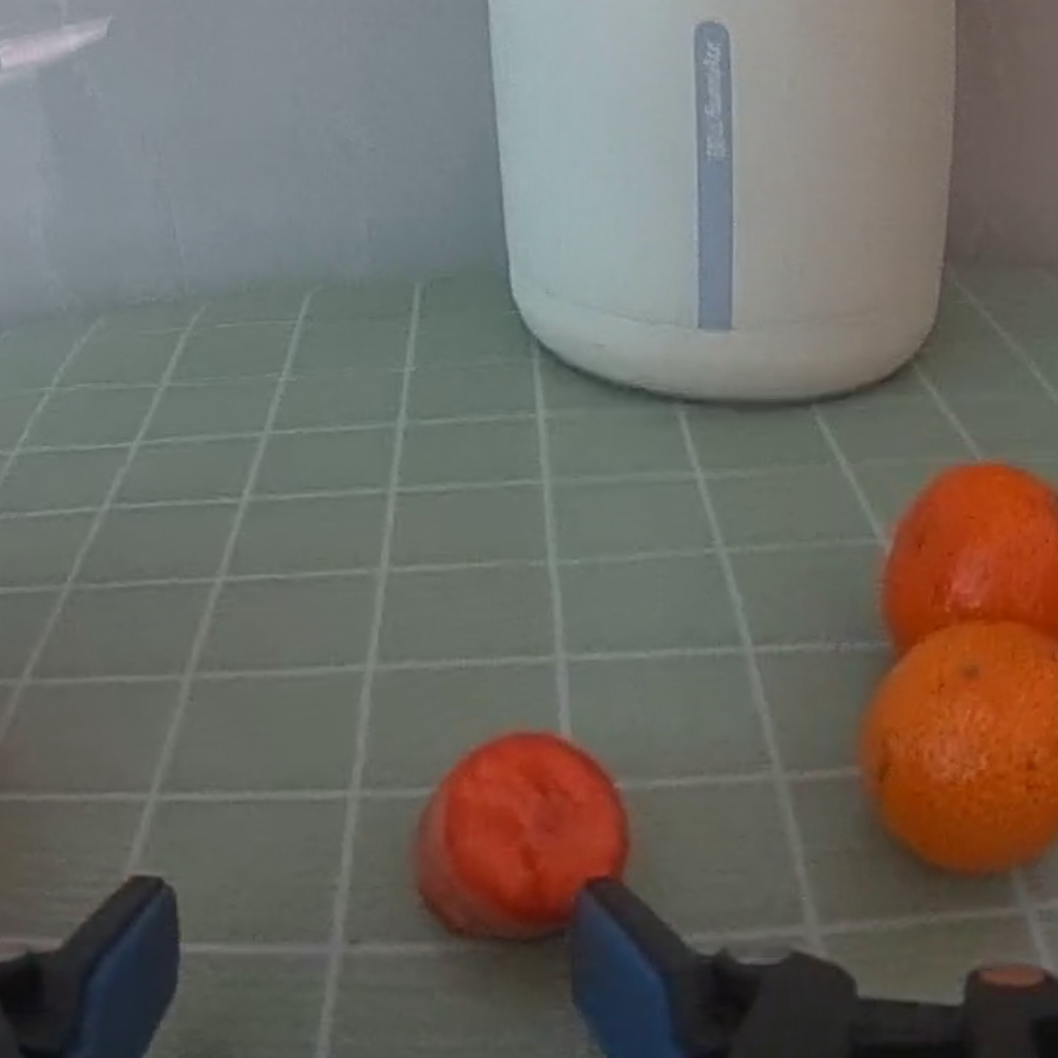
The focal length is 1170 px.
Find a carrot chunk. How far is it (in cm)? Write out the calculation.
Position in the image: (525, 837)
Endpoints: (435, 917), (595, 762)
Size in the image = √((595 - 435)² + (917 - 762)²) = 223 px
Real size ≈ 3.3 cm
Distance = focal length · real size / size in the image = 1170 · 3.3 / 223 = 17.3 cm
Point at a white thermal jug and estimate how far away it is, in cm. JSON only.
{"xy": [719, 35], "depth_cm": 23.5}
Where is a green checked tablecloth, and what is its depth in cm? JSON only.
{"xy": [248, 536], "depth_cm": 27.0}
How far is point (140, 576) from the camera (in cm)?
26.3
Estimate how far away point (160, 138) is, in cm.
39.0
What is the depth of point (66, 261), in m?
0.422
